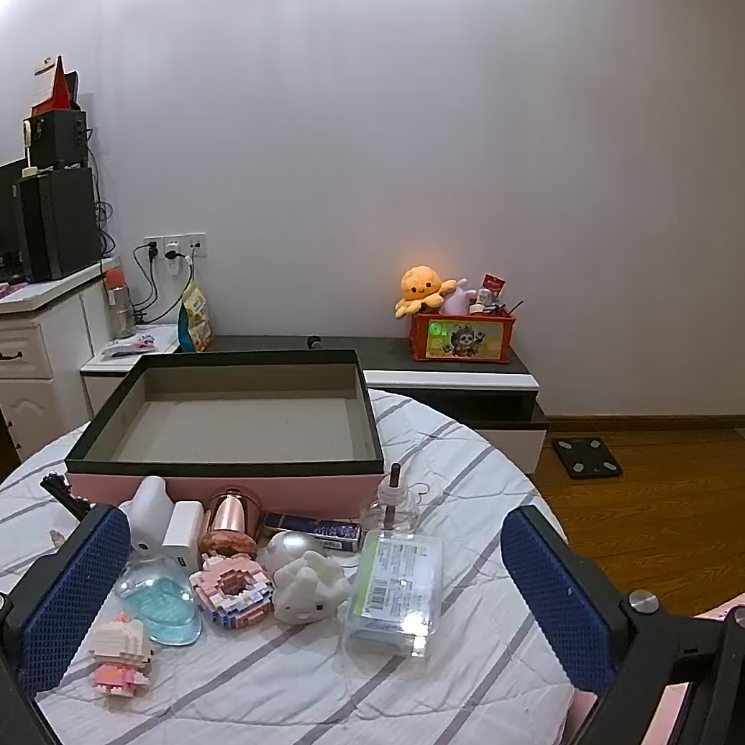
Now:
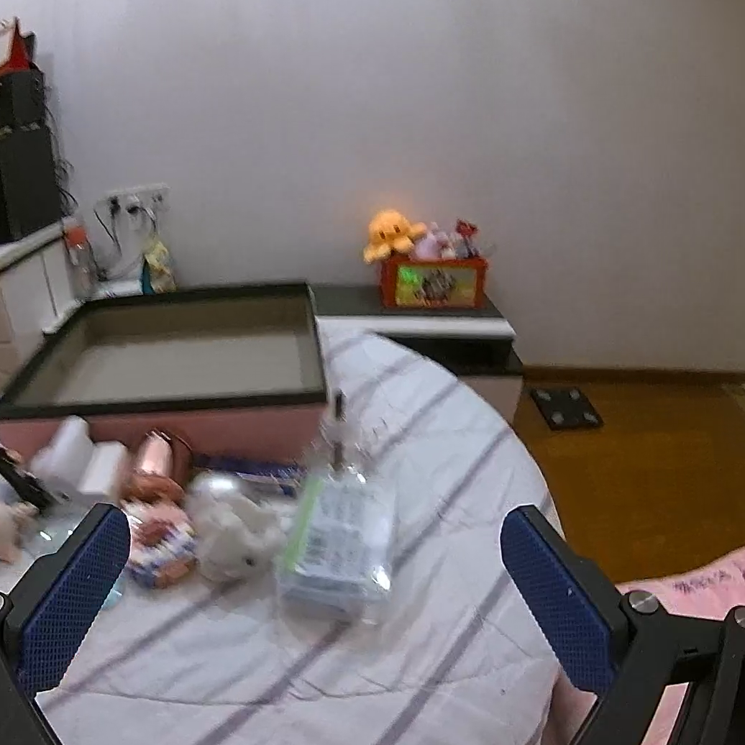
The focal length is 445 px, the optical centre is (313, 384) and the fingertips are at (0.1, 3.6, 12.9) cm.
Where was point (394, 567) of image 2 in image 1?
[440, 612]
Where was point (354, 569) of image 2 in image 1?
[409, 613]
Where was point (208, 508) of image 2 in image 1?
[285, 562]
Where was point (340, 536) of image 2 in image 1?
[397, 586]
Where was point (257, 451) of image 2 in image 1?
[320, 512]
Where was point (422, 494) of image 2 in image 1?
[461, 549]
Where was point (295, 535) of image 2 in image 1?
[360, 585]
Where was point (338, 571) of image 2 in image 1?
[396, 615]
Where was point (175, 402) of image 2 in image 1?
[245, 465]
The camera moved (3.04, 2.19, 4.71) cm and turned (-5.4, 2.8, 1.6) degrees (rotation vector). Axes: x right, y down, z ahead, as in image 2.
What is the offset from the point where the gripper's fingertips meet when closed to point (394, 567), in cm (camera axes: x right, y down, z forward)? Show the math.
Match in image 1: (440, 612)
Lens distortion: too large to triangulate
Depth by eye: about 24.4 cm
Right of the camera: about 4.8 cm
Down from the camera: about 10.8 cm
Offset = (right, down, depth) - fingertips = (4.8, 10.8, 24.4) - (0.1, 3.6, 12.9) = (4.7, 7.2, 11.5) cm
Would the fingertips close on that exact spot? no
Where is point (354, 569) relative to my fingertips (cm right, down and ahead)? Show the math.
Match in image 1: (409, 613)
Lens distortion: too large to triangulate
Depth by eye: about 21.1 cm
Right of the camera: about 2.1 cm
Down from the camera: about 9.4 cm
Offset = (right, down, depth) - fingertips = (2.1, 9.4, 21.1) - (0.1, 3.6, 12.9) = (2.0, 5.8, 8.2) cm
Would the fingertips close on that exact spot? no
